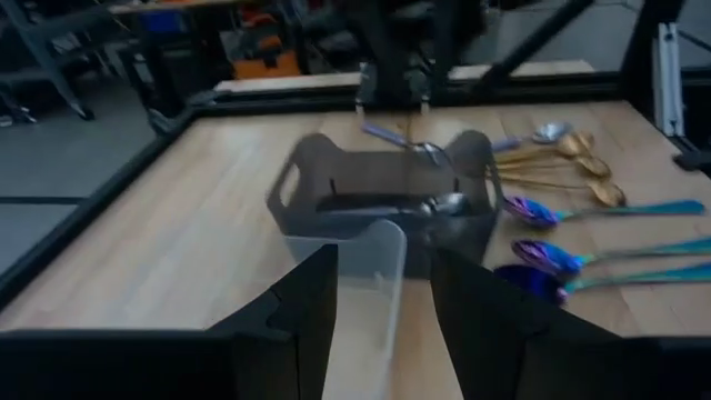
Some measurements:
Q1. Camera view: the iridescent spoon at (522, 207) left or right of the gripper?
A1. right

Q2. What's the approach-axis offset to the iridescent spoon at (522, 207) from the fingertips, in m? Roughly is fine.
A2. 0.23

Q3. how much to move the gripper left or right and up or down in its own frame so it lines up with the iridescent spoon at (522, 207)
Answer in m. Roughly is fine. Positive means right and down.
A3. (0.15, 0.07)

